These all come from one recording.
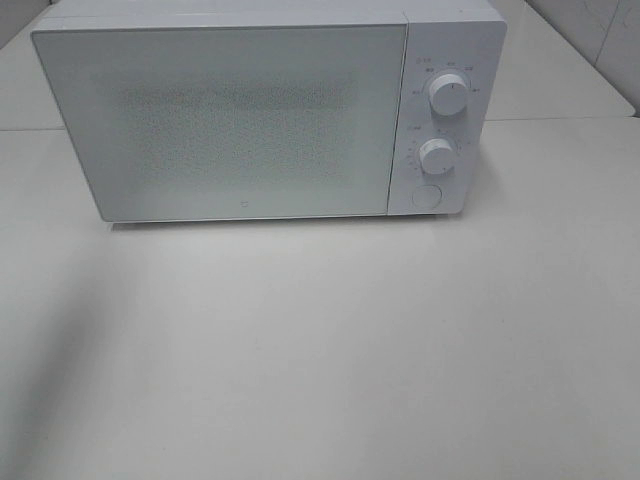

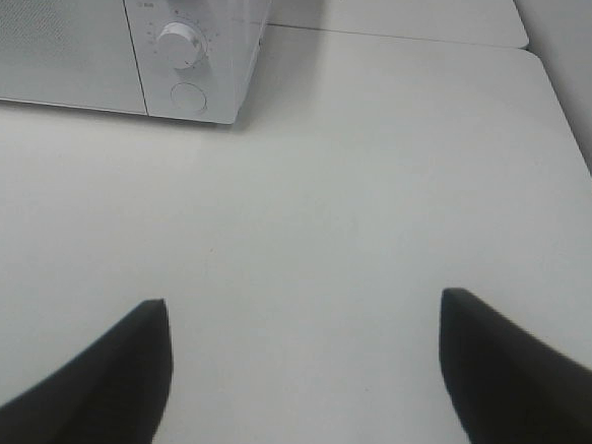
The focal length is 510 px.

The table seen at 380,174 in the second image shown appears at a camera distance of 51.7cm.
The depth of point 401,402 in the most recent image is 36.7cm.
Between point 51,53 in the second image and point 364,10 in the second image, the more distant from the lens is point 364,10 in the second image.
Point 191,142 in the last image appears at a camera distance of 53.6cm.
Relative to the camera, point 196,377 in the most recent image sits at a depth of 37.3cm.
